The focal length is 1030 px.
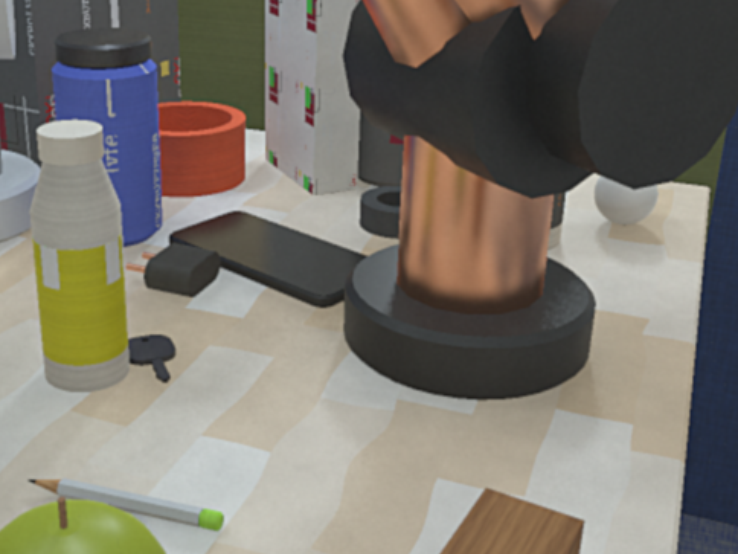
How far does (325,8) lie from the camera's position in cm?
72.0

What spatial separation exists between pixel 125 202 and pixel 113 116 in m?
0.057

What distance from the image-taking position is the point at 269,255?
64.8cm

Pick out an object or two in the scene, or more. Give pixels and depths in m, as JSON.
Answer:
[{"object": "bottle", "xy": [78, 261], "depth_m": 0.476}, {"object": "charger", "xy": [179, 269], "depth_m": 0.599}, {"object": "ball", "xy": [624, 202], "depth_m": 0.720}, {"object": "phone", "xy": [275, 255], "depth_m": 0.649}]

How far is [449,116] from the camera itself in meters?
0.463

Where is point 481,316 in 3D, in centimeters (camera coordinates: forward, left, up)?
(52.2, -5.5, -2.0)

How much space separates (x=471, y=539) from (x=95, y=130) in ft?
0.833

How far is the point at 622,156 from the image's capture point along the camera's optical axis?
0.456 m

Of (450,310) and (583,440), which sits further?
(450,310)

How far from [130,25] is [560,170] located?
0.457m

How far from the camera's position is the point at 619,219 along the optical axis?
72.9cm

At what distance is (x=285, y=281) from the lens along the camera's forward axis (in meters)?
0.614

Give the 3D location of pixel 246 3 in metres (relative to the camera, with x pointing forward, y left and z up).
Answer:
(1.102, 0.132, 0.295)

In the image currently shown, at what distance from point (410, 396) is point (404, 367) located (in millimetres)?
15

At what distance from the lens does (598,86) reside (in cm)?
43.3

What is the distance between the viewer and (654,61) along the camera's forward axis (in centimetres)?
44.5
